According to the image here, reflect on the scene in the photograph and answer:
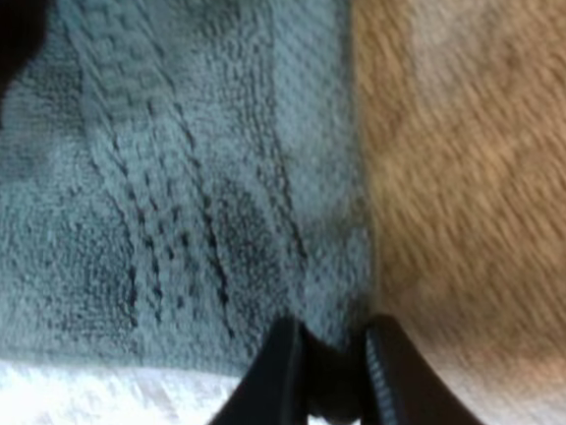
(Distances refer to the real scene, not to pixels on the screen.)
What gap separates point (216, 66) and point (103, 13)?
2.6 cm

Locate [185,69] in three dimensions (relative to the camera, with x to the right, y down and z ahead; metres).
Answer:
(-0.020, -0.030, 0.126)

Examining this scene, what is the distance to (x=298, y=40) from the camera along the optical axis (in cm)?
11.8

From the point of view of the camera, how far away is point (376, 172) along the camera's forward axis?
0.120m

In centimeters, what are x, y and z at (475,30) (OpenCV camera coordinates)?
(3.6, -3.4, 11.2)

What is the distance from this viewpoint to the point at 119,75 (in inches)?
5.15

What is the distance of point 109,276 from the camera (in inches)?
5.52

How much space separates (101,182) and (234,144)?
3.4cm

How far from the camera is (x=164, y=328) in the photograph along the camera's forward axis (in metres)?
0.139

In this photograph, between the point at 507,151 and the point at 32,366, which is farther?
the point at 32,366

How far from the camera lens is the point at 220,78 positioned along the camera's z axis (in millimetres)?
125

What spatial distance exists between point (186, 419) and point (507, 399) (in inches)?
3.07

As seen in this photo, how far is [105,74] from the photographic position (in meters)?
0.132

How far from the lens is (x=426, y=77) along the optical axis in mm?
115

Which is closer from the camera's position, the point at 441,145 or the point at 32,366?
the point at 441,145

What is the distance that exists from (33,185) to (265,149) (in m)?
0.059

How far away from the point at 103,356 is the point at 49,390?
0.026 metres

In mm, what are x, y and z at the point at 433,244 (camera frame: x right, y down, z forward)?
(31, 7, 121)

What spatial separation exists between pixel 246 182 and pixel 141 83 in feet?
0.102

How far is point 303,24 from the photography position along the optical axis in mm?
117
